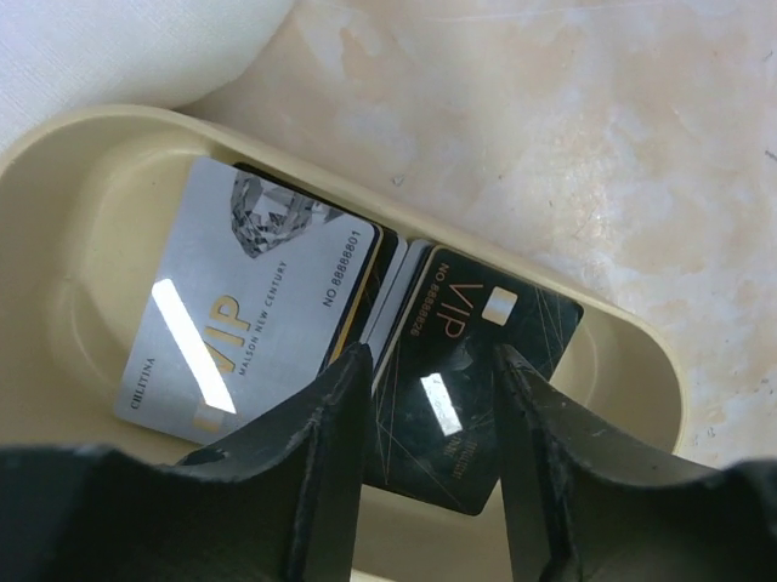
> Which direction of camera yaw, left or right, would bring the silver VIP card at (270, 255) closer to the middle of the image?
left
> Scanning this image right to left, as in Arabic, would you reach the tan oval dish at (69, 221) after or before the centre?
after
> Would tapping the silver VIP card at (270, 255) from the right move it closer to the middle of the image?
no
